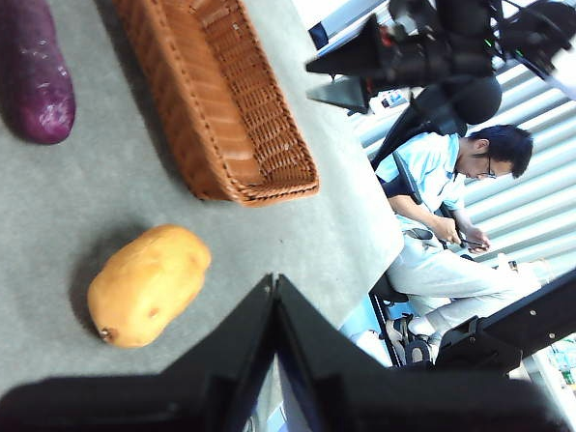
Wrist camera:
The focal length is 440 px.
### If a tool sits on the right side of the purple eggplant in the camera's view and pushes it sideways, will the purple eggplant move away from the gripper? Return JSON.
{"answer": "yes"}

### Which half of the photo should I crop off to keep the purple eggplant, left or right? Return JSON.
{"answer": "right"}

